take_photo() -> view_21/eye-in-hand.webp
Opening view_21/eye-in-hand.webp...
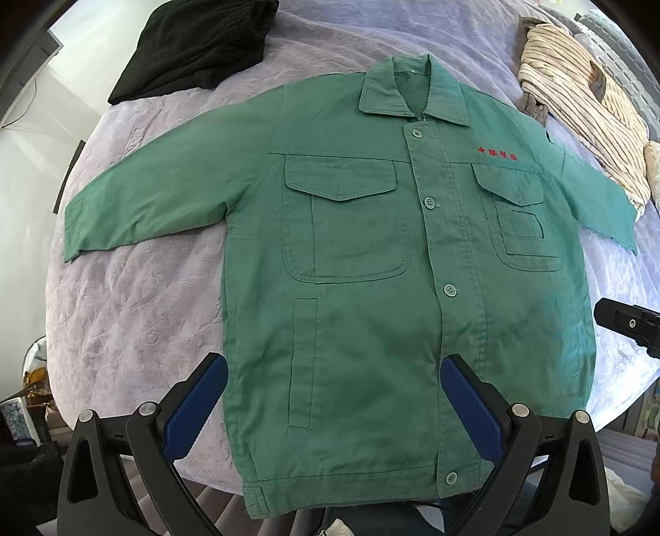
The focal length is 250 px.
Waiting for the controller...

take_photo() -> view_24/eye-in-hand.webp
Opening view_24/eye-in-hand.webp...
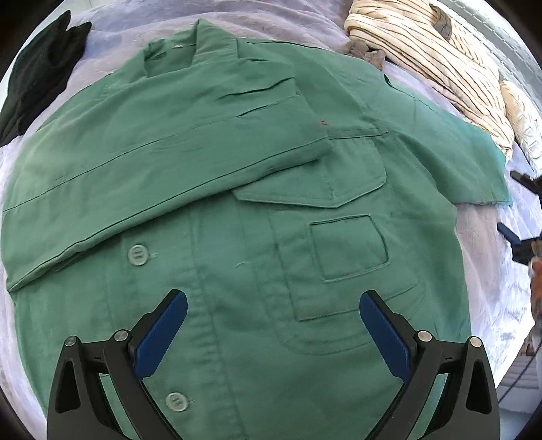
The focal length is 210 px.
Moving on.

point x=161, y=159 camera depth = 5.3in.
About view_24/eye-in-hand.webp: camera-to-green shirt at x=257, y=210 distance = 5.7in.
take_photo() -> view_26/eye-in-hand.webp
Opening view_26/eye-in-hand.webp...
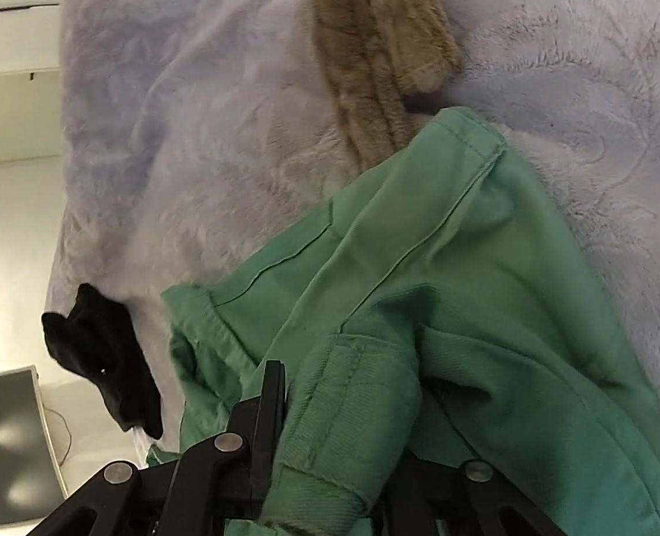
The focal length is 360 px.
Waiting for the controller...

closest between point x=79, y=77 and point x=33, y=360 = Point x=79, y=77.
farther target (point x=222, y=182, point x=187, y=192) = Point x=187, y=192.
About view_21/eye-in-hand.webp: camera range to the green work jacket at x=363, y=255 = 10.1in.
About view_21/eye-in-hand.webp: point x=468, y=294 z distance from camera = 9.4in.
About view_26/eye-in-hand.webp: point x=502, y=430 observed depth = 4.0in.
